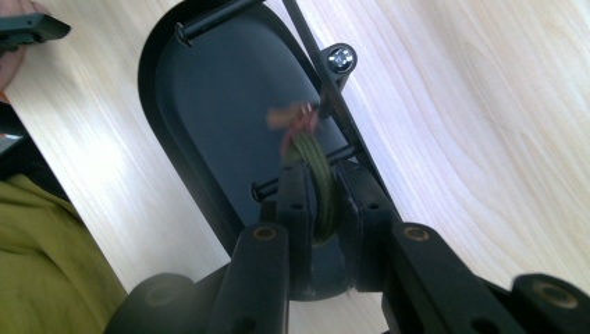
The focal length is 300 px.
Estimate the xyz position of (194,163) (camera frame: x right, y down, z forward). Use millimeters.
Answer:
(-100, -3, 302)

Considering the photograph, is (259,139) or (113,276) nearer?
(259,139)

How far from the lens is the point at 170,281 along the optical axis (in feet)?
0.193

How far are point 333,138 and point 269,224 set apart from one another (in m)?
0.223

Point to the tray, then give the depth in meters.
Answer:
(209, 103), 0.297 meters

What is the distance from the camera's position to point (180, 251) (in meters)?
0.313

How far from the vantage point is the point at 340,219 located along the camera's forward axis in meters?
0.096

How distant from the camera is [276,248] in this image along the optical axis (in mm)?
65

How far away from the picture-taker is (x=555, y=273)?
0.958 feet

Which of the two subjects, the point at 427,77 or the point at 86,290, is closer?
the point at 427,77

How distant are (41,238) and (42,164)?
0.106 metres

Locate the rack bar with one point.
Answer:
(313, 56)

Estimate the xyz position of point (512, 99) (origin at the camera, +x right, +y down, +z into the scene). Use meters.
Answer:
(0.203, -0.063, 0.280)

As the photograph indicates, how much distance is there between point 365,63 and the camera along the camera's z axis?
0.939 ft

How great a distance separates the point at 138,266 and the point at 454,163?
33.6cm

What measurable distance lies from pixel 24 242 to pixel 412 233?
45.5cm

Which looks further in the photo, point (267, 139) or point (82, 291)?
point (82, 291)

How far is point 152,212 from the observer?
310mm

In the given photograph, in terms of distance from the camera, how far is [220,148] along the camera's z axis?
0.984 feet
